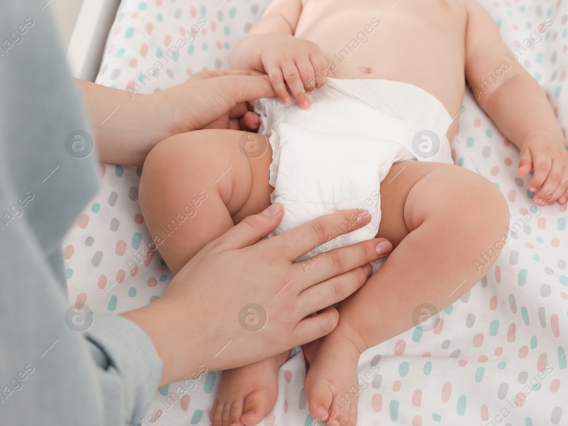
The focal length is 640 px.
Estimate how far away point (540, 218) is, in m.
0.508
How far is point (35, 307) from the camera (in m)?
0.227
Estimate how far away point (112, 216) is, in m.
0.443
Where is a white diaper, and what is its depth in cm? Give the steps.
Location: (348, 147)
Opposite edges: (272, 195), (438, 100)
Size in the image = sqrt((438 - 272)^2 + (195 - 100)^2) = 191 px
True size: about 14.0 cm
Distance = focal length * true size / size in the image = 640 * 14.0 / 191 = 46.9 cm
